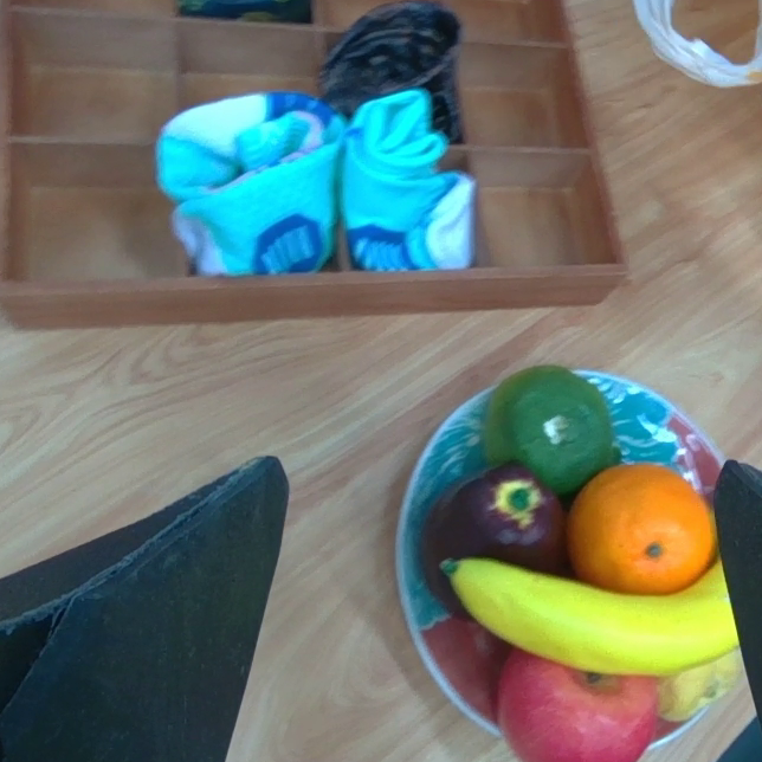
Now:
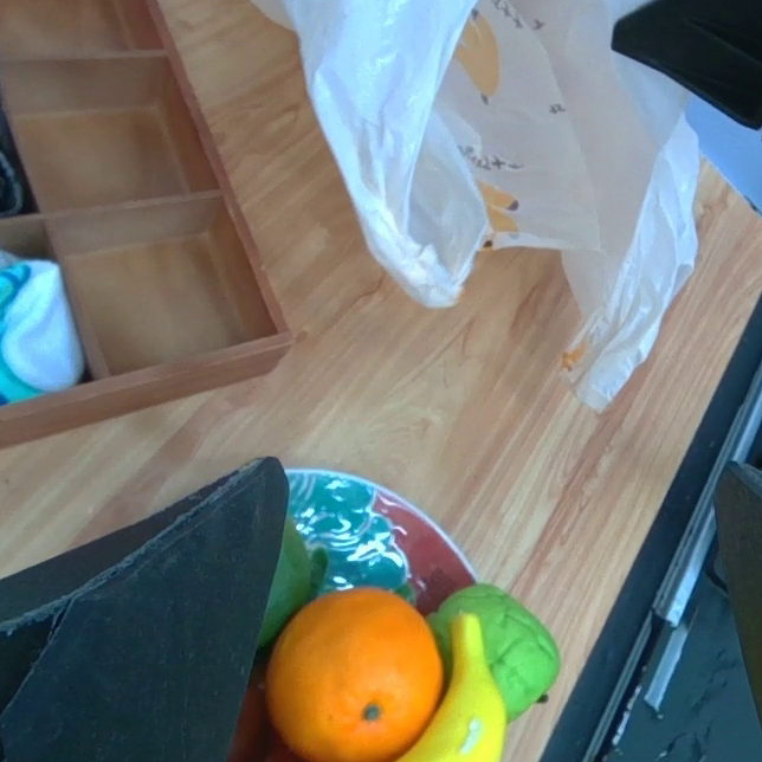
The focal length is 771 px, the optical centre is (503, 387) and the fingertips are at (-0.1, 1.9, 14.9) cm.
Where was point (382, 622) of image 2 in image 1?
[673, 485]
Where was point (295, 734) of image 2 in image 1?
[587, 557]
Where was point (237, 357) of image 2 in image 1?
[583, 275]
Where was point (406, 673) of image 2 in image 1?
[687, 530]
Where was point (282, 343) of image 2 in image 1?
[618, 272]
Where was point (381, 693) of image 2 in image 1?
[665, 537]
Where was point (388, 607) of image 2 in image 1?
[678, 479]
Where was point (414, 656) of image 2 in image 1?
[695, 519]
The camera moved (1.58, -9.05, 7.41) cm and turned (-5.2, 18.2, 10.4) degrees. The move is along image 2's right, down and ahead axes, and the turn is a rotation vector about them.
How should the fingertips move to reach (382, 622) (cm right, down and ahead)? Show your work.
Same point in image 1: (673, 485)
Lens distortion: small
With the camera's turn undone = (673, 485) rotated by (5.2, -18.2, -10.4) degrees = (434, 404)
Disparity in y = 404 - 622 = -218 px
Pixels from centre = 404 - 387 = 17 px
Depth = (focal length * move down - pixels from centre * move ahead) / disparity = (771 * (-9.05) - 17 * 7.41) / (-218) = (-6977.55 - 125.97) / (-218) = -7103.52 / (-218) = 32.6 cm
Right of the camera = (x - centre x) * depth / focal length = (382 - 503) * 32.6 / 771 = -5.1 cm
Down from the camera = (y - centre y) * depth / focal length = (622 - 387) * 32.6 / 771 = 9.9 cm
Offset = (right, down, depth) - fingertips = (-5.1, 9.9, 32.6) - (-0.1, 1.9, 14.9) = (-5.0, 8.0, 17.7) cm
Would closing now pinch that exact spot? no
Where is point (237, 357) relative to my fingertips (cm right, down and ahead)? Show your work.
Same point in image 1: (583, 275)
Lens distortion: small
With the camera's turn undone = (583, 275) rotated by (5.2, -18.2, -10.4) degrees = (306, 209)
Disparity in y = 209 - 357 = -148 px
Pixels from centre = 209 - 387 = -178 px
Depth = (focal length * move down - pixels from centre * move ahead) / disparity = (771 * (-9.05) - (-178) * 7.41) / (-148) = (-6977.55 - (-1318.98)) / (-148) = -5658.57 / (-148) = 38.2 cm
Right of the camera = (x - centre x) * depth / focal length = (237 - 503) * 38.2 / 771 = -13.2 cm
Down from the camera = (y - centre y) * depth / focal length = (357 - 387) * 38.2 / 771 = -1.5 cm
Offset = (right, down, depth) - fingertips = (-13.2, -1.5, 38.2) - (-0.1, 1.9, 14.9) = (-13.1, -3.4, 23.3) cm
Would closing now pinch that exact spot? no
